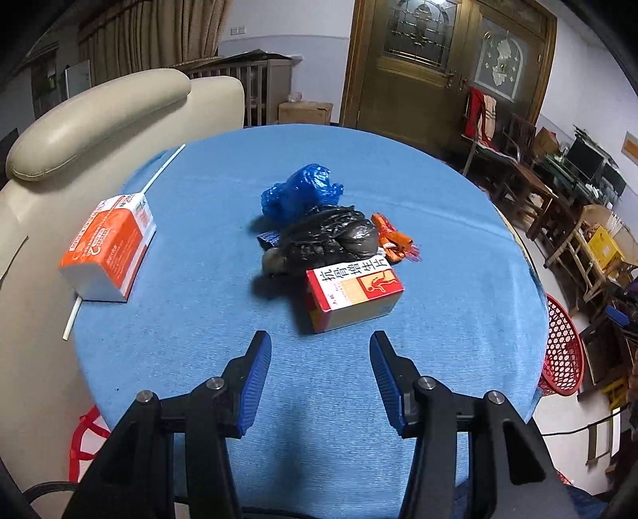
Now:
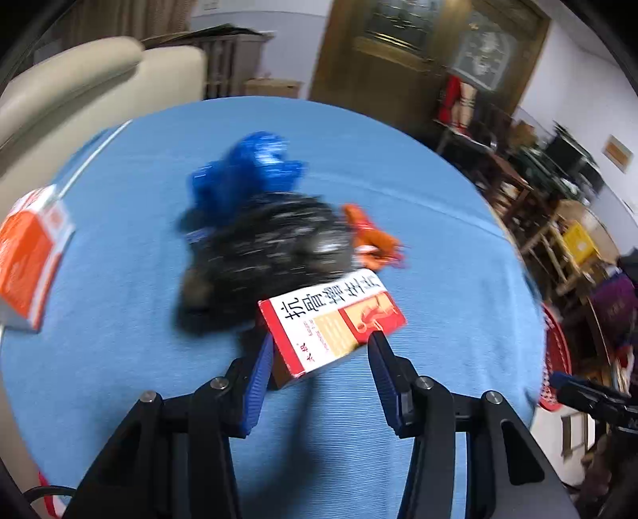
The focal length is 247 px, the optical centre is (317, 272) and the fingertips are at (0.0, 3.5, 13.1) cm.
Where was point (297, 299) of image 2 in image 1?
[330, 270]
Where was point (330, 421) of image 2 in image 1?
[353, 367]
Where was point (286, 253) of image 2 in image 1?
[332, 239]
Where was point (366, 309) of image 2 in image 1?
[375, 278]
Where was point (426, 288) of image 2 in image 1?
[435, 275]
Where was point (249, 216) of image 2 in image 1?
[309, 218]
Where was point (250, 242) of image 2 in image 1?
[310, 233]
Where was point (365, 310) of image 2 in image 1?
[374, 279]
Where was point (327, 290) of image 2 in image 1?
[350, 266]
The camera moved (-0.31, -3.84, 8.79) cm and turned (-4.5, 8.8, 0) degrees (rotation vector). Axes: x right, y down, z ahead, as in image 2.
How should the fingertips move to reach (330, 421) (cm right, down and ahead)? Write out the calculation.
Match in image 1: (353, 367)
Lens distortion: too large to triangulate
Estimated depth ~ 14.9 cm
Right of the camera ~ 0.9 cm
Down from the camera ~ 10.3 cm
Offset = (right, down, depth) - fingertips = (0.9, 10.3, 14.9) - (0.0, 3.5, 13.1) = (0.9, 6.8, 1.8) cm
If I closed now, would that point be between the fingertips? no
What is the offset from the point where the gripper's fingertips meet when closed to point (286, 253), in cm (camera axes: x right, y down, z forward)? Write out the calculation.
Match in image 1: (332, 239)
Lens distortion: small
Corrected for the turn = (332, 239) rotated by (4.5, -8.8, 0) degrees = (294, 219)
Disparity in y = 219 - 253 = -34 px
Pixels from centre = 219 - 272 = -53 px
Depth = (focal length * move down - pixels from centre * move ahead) / disparity = (247 * (-3.84) - (-53) * 8.79) / (-34) = (-948.48 - (-465.87)) / (-34) = -482.61 / (-34) = 14.2 cm
Right of the camera = (x - centre x) * depth / focal length = (286 - 317) * 14.2 / 247 = -1.8 cm
Down from the camera = (y - centre y) * depth / focal length = (253 - 272) * 14.2 / 247 = -1.1 cm
Offset = (right, down, depth) - fingertips = (-1.8, -1.1, 14.2) - (0.0, 3.5, 13.1) = (-1.8, -4.6, 1.1) cm
If I closed now, would that point be between the fingertips? no
